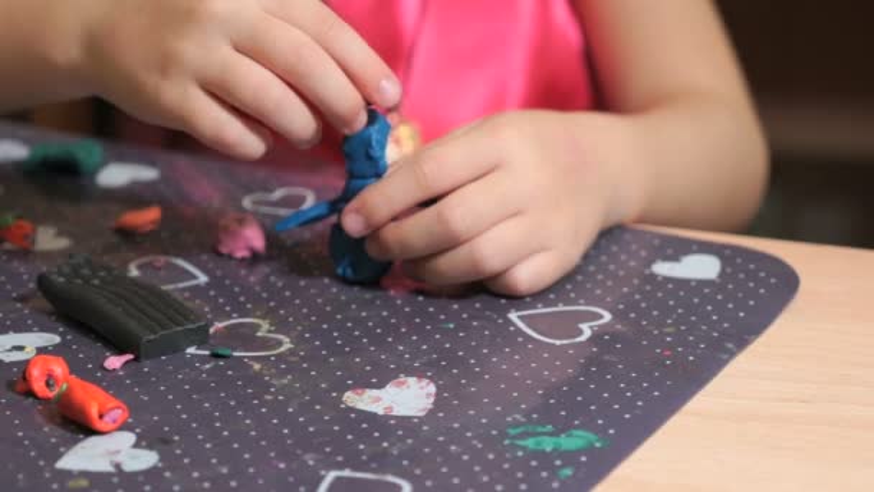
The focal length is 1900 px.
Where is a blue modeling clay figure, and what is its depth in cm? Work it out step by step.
Pixel: (357, 180)
Endpoints: (338, 274), (371, 108)
Size in pixels = √((371 − 338)² + (274 − 108)²) = 169 px
True size ≈ 6.2 cm
Depth = focal length × true size / size in pixels = 1900 × 6.2 / 169 = 69.7 cm
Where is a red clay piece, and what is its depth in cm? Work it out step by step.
Pixel: (72, 394)
Endpoints: (25, 369), (122, 423)
Size in pixels = √((122 − 25)² + (423 − 369)²) = 111 px
True size ≈ 3.4 cm
Depth = focal length × true size / size in pixels = 1900 × 3.4 / 111 = 58.2 cm
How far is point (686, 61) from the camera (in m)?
0.881
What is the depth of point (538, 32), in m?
0.910
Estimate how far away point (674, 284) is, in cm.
68.5
